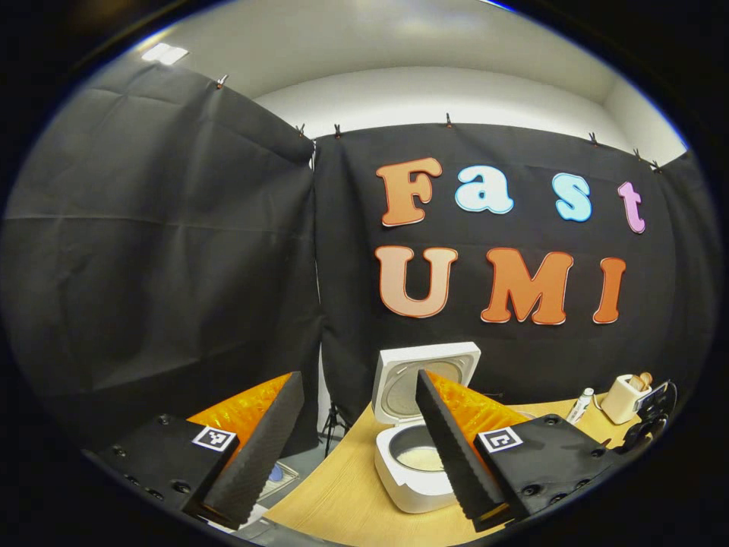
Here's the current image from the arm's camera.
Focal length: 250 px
| farther object (the spot at pixel (285, 241) | the spot at pixel (212, 172)) | the spot at pixel (285, 241) |
| viewer distance to the spot at pixel (528, 200) | 730 millimetres |
| camera depth of the spot at pixel (547, 219) | 709 millimetres |
| depth at the spot at pixel (295, 321) | 952 millimetres |
| the spot at pixel (415, 155) range from camera | 867 millimetres |
| measured depth of the spot at pixel (328, 353) | 1106 millimetres |
| 3D dist the spot at pixel (285, 241) to the spot at pixel (547, 219) | 1024 millimetres |
| est. distance the spot at pixel (415, 155) to the spot at pixel (212, 172) | 757 millimetres |
